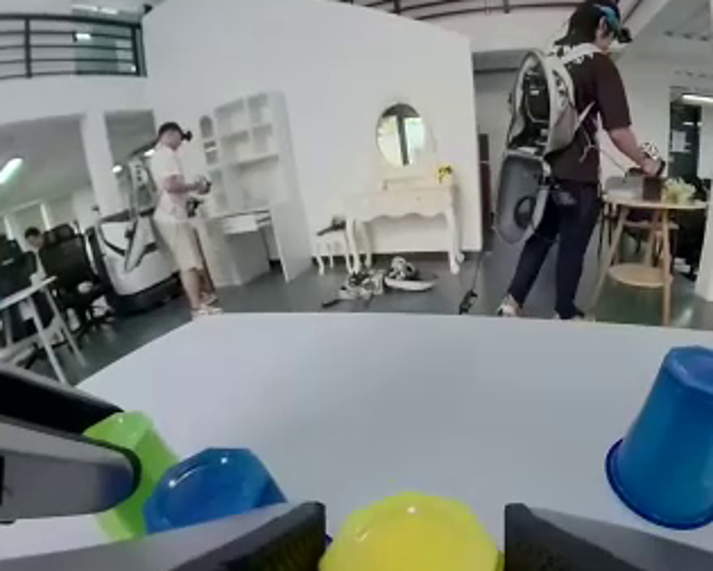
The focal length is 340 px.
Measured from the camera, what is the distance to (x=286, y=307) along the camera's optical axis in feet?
9.786

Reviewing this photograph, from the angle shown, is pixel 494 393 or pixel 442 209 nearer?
pixel 494 393

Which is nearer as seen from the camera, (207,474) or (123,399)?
(207,474)

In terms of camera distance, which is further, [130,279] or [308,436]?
[130,279]

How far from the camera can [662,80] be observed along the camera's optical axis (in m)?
3.678

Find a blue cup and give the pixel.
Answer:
(204, 495)

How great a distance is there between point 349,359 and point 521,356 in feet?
0.544

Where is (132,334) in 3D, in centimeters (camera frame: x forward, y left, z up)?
(314.1, 221.8, -41.6)

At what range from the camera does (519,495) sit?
0.153m

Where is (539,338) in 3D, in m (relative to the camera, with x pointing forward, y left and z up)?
(0.303, -0.179, -0.049)

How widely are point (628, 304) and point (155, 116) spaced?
5786 mm

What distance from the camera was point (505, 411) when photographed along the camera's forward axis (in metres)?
0.222

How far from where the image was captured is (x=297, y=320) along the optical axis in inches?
17.62

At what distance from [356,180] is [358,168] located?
0.392 feet

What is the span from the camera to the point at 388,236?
3.722 meters

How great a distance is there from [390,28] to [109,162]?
357.5 centimetres

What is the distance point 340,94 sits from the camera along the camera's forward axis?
336.4cm

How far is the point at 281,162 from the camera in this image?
3.745 meters
